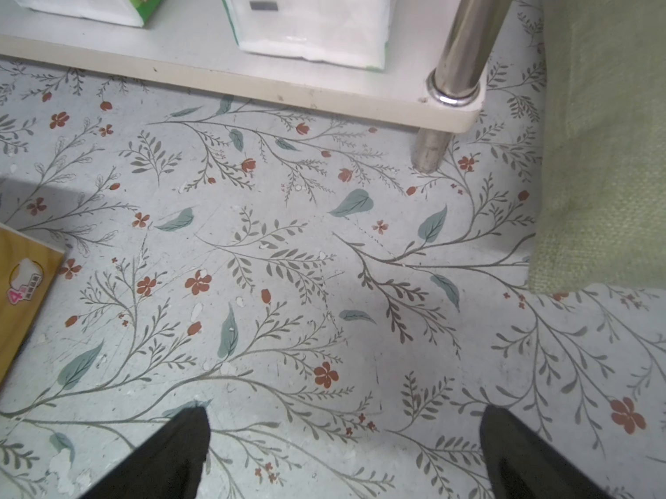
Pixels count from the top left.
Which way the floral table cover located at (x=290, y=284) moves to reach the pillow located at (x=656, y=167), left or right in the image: right.
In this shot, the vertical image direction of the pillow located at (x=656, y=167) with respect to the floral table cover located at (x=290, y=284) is up.
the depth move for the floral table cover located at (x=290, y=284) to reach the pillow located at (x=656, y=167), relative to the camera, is closer
